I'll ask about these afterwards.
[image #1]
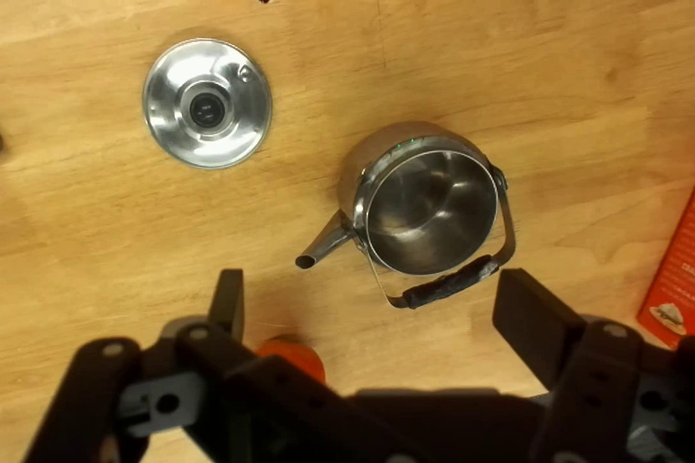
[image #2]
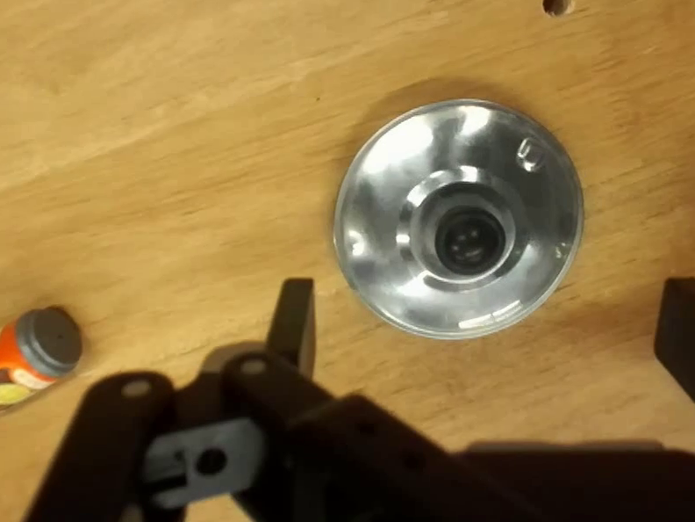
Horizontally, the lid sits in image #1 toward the left.
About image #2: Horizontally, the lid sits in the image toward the right.
